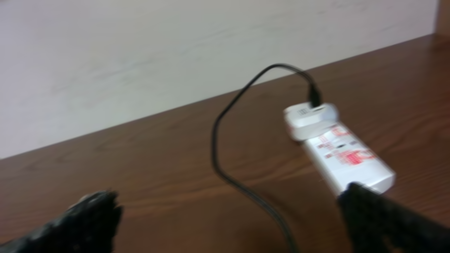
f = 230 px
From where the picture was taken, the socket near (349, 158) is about 0.271 metres away.
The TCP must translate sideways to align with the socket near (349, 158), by 0.150 metres right.
